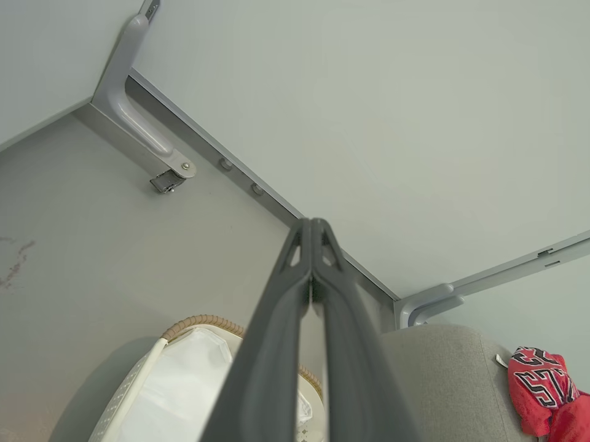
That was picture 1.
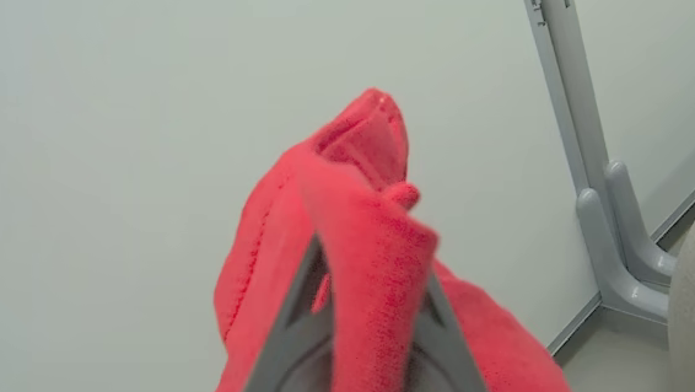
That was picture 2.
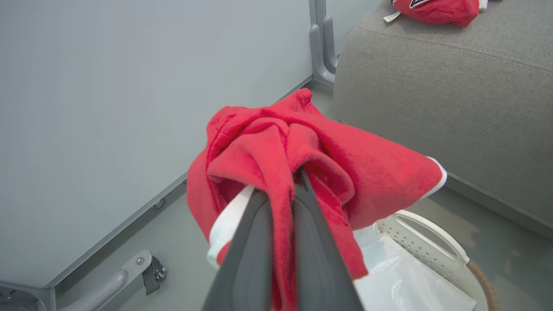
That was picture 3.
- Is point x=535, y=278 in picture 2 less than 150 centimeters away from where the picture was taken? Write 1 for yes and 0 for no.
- 1
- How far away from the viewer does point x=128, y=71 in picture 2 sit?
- 44.2 centimeters, roughly.
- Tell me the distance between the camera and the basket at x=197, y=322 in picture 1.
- About 38.0 centimeters.
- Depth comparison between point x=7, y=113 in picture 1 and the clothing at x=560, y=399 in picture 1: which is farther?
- The clothing at x=560, y=399 in picture 1 lies farther out.
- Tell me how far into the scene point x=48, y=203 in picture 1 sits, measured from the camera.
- The camera is 45.8 centimeters from point x=48, y=203 in picture 1.
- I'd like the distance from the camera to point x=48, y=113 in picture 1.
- Its depth is about 41.3 centimeters.
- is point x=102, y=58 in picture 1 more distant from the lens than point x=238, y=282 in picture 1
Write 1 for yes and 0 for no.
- 0
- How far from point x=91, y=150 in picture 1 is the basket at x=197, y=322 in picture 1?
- Approximately 39.6 centimeters.
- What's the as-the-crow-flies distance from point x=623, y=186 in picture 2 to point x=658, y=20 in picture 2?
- Straight line: 23.9 centimeters.
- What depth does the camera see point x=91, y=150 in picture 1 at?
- 54.4 centimeters from the camera.
